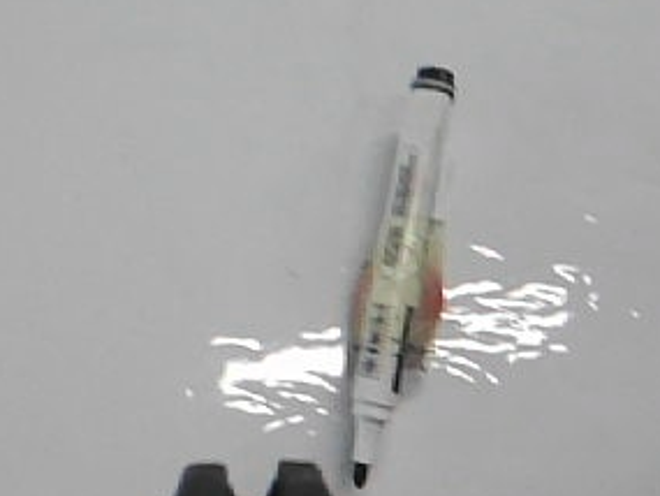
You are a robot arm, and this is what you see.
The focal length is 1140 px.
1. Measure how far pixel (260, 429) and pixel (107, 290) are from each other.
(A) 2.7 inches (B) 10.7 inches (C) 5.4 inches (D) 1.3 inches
A
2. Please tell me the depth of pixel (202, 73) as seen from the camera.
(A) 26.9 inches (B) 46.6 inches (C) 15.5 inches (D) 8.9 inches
C
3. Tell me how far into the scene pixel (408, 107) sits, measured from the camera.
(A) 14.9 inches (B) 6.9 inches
A
